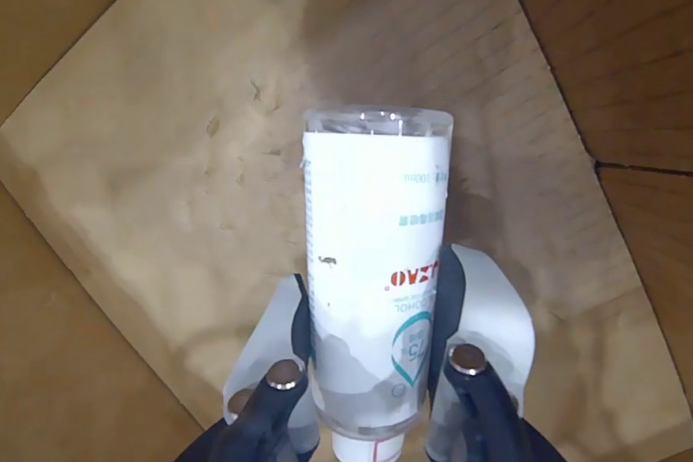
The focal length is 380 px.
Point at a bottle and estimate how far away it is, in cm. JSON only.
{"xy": [376, 165], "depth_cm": 9.0}
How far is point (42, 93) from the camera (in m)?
0.143
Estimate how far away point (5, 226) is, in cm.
15.5
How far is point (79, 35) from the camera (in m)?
0.132
